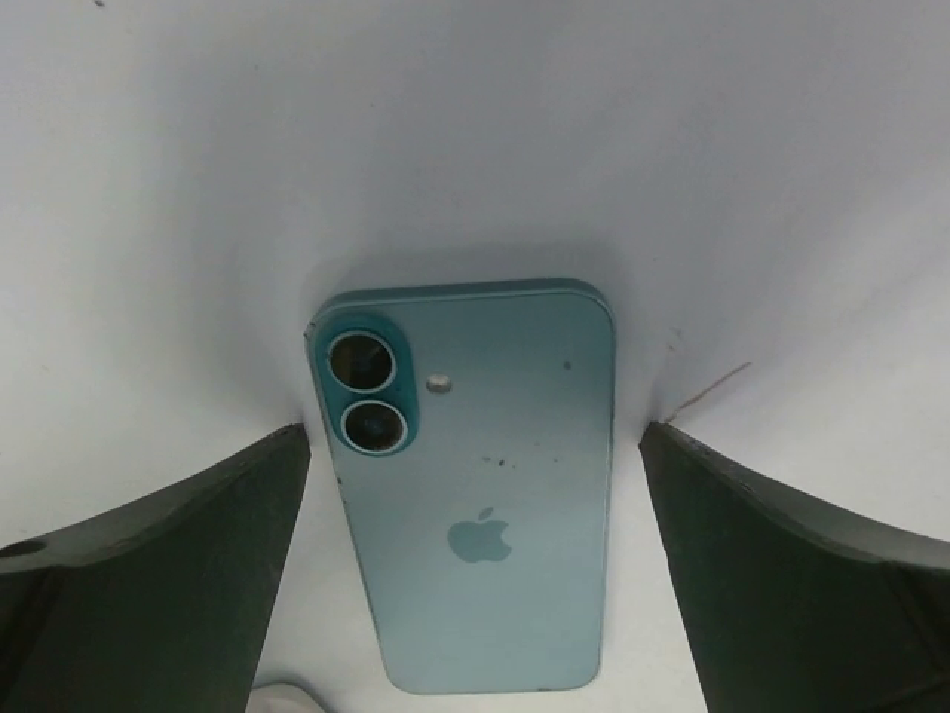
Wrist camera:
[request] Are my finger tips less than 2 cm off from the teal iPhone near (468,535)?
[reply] No
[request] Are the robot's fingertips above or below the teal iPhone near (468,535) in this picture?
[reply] Above
